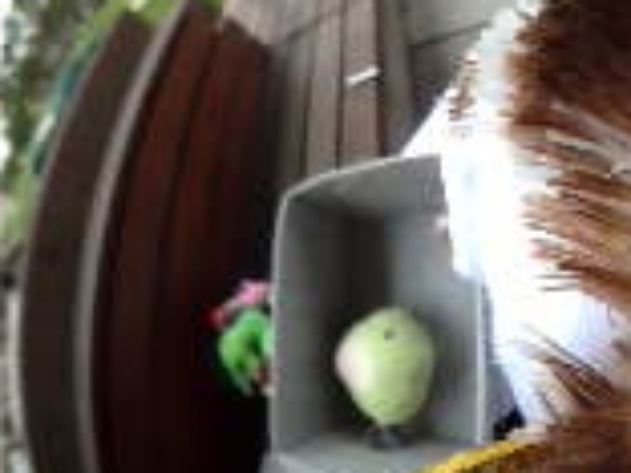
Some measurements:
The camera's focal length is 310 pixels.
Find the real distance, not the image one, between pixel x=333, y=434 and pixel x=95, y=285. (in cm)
79.2 centimetres
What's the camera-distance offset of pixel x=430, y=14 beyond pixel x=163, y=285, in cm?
30.5 centimetres
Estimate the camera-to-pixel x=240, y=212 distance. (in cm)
120.5 centimetres
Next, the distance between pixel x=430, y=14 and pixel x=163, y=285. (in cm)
169.1 centimetres
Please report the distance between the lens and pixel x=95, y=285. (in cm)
81.1 centimetres
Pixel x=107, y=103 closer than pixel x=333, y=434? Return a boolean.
False
